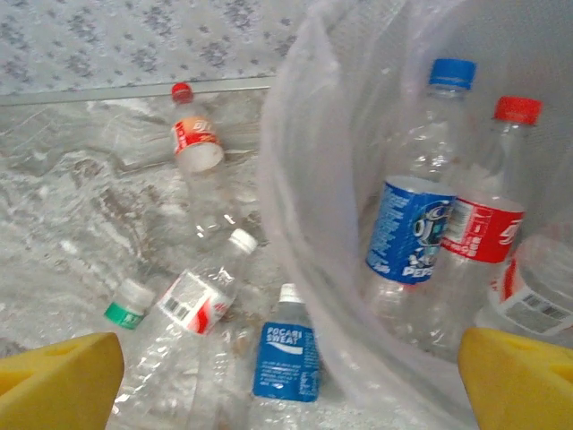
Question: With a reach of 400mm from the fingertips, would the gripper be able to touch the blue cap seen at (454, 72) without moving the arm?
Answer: Yes.

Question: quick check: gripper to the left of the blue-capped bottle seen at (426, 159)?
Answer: Yes.

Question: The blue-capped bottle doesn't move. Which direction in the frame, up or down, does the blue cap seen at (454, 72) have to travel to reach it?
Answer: Down.

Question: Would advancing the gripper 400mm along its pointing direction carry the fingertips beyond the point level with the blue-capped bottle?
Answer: Yes.

